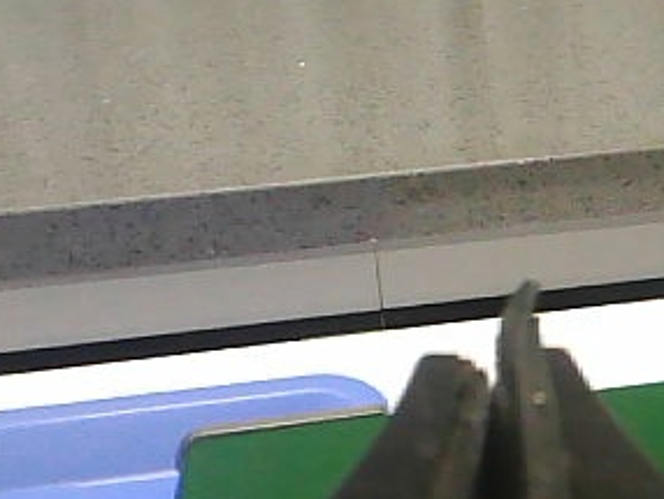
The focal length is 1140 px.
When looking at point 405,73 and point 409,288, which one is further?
point 405,73

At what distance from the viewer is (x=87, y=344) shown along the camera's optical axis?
2.138 ft

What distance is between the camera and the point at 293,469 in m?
0.430

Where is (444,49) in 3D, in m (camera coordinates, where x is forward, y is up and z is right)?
(0.772, 0.137, 0.076)

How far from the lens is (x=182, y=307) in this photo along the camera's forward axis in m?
0.640

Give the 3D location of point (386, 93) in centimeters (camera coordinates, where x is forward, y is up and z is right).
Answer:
(70.2, 9.6, 3.3)

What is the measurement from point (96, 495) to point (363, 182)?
7.65 inches

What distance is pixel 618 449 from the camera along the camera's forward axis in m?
0.094

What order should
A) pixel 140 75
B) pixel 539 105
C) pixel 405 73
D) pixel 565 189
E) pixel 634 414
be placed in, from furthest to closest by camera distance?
pixel 140 75 → pixel 405 73 → pixel 539 105 → pixel 565 189 → pixel 634 414

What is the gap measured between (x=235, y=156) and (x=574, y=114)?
0.631ft

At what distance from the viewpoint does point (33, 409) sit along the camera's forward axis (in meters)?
0.555

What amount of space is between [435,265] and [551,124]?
0.341ft

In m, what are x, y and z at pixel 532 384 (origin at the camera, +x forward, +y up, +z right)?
(0.109, -0.013, 0.019)

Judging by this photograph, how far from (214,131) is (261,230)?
0.094 metres

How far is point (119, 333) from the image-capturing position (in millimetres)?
648

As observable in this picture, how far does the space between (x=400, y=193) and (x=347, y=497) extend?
0.513 m

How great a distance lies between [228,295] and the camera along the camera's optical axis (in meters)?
0.636

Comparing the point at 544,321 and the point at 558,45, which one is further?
the point at 558,45

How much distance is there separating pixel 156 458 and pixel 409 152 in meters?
0.202

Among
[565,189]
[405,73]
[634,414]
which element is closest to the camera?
[634,414]

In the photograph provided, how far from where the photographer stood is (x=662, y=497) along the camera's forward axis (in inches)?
3.35

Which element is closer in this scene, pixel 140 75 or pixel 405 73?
pixel 405 73

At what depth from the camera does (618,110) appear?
0.638 meters
